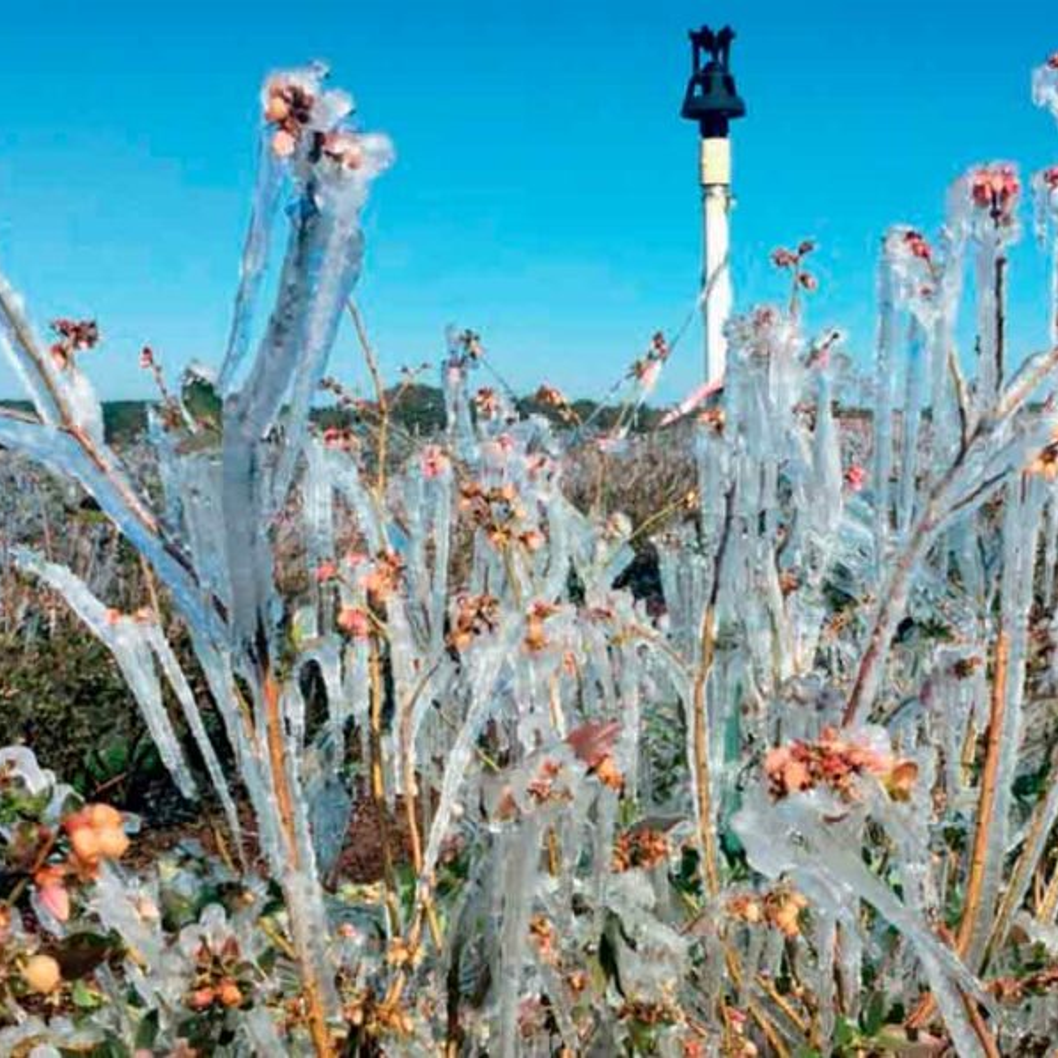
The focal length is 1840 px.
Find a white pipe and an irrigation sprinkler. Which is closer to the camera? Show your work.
White pipe: at (715, 252), depth ≈ 223.7 cm
Irrigation sprinkler: at (715, 178), depth ≈ 250.4 cm
Depths: 223.7 < 250.4
Closer: white pipe
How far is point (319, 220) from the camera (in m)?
0.613
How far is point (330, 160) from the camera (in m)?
0.611
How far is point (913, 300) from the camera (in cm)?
70.5
